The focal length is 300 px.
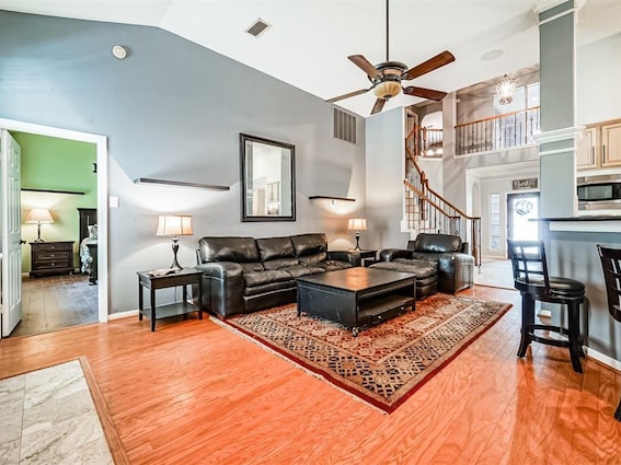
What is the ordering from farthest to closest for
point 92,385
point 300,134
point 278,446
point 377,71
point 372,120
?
point 372,120 > point 300,134 > point 377,71 > point 92,385 > point 278,446

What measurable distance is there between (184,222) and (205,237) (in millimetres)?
567

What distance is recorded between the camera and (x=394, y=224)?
6419 mm

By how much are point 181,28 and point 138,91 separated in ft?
3.27

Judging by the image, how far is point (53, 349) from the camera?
9.43 ft

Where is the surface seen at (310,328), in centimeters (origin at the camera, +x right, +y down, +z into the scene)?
(0, 101, 319)

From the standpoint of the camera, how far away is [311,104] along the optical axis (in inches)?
228

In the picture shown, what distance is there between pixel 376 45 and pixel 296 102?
71.7 inches

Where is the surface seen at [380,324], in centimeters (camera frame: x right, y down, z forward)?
(76, 99, 324)

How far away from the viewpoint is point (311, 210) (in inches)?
229

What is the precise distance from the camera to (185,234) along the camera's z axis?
12.1ft

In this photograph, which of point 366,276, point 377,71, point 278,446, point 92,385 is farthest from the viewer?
point 366,276

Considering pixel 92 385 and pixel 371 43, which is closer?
pixel 92 385

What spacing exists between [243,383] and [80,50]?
12.8 feet

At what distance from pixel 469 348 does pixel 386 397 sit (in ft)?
4.01

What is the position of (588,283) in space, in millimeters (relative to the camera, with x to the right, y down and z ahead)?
(2357, 436, 2515)

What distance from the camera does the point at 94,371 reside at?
7.98 feet

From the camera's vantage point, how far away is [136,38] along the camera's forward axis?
12.4ft

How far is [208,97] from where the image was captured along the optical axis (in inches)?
174

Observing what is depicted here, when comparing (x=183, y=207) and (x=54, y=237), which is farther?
(x=54, y=237)

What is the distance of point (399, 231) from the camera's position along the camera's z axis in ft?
20.8

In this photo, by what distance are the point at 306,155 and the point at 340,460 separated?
4.94 m

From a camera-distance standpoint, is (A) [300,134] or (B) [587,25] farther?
(A) [300,134]
